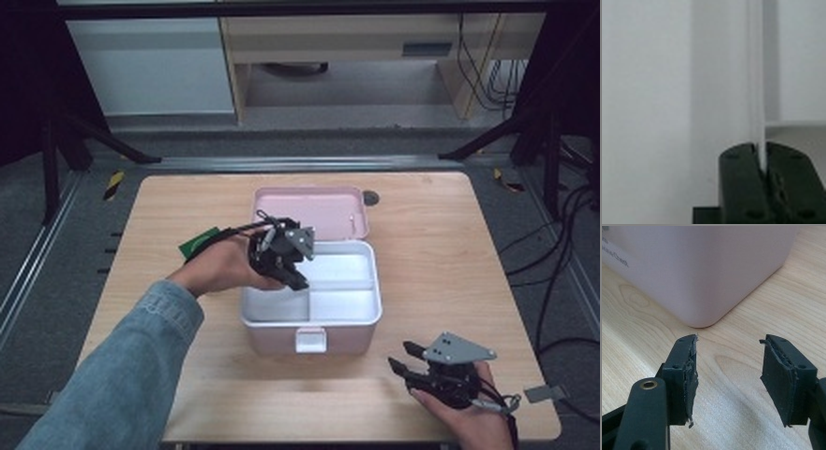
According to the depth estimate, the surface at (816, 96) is 16cm from the camera.
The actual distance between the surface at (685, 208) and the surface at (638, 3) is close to 8cm.
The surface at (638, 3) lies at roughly 17cm from the camera.
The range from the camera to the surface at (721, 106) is 16cm.
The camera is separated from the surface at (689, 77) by 17cm.
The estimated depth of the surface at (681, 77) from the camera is 17cm.
